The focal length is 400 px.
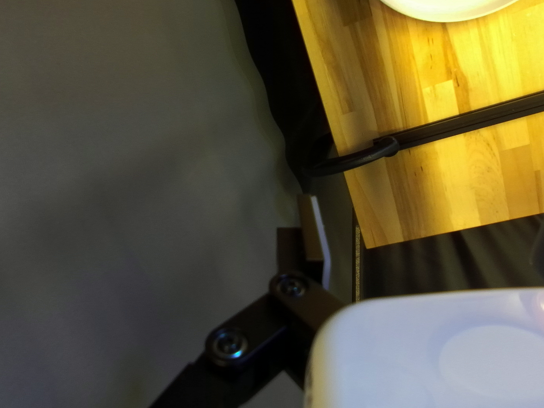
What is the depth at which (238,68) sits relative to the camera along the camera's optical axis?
462mm

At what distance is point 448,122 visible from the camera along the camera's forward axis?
46.8 cm

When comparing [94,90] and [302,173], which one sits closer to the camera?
[94,90]

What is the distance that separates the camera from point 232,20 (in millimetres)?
470

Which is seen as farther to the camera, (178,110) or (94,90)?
(178,110)

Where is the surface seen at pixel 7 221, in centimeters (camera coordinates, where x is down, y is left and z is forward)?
(1.0, 14.5, 21.9)

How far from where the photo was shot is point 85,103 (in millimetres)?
278

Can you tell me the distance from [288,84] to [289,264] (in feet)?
1.303

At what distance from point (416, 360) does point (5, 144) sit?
243mm

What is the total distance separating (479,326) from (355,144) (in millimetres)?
433

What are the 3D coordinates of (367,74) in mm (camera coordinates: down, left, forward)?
(-145, -107, 458)

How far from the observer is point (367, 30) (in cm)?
44.0

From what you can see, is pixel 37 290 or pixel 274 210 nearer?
pixel 37 290

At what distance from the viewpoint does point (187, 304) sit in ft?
1.053

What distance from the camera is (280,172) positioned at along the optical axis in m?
0.497

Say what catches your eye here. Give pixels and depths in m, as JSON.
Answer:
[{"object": "rail", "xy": [506, 110], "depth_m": 0.456}]

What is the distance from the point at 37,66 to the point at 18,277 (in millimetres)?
133

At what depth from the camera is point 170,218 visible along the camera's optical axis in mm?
324
